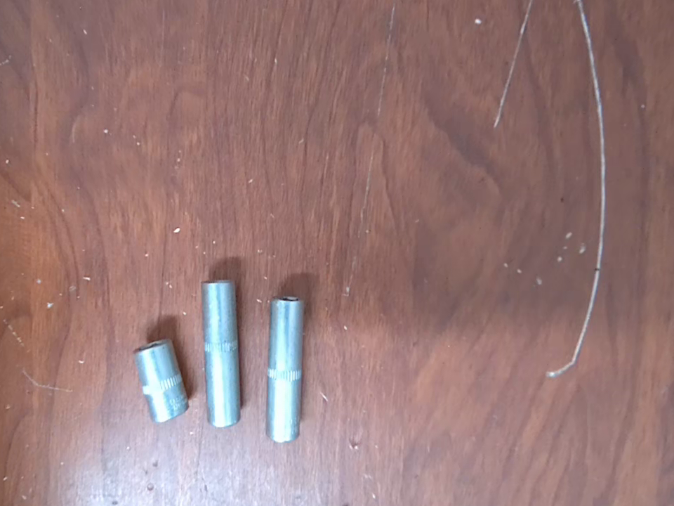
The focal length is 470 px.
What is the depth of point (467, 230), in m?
0.156
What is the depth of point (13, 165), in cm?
17.2
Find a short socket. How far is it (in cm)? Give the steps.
Pixel: (155, 357)
Endpoints: (150, 342), (171, 417)
Span in pixels = √((171 − 150)² + (417 − 342)²) = 78 px
Actual span ≈ 2.5 cm
Depth = focal length × actual span ÷ span in pixels = 470 × 2.5 ÷ 78 = 15.1 cm
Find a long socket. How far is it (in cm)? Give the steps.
Pixel: (286, 307)
Endpoints: (282, 442), (287, 297)
Span in pixels = √((287 − 282)² + (442 − 297)²) = 145 px
Actual span ≈ 4.7 cm
Depth = focal length × actual span ÷ span in pixels = 470 × 4.7 ÷ 145 = 15.2 cm
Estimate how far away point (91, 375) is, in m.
0.175
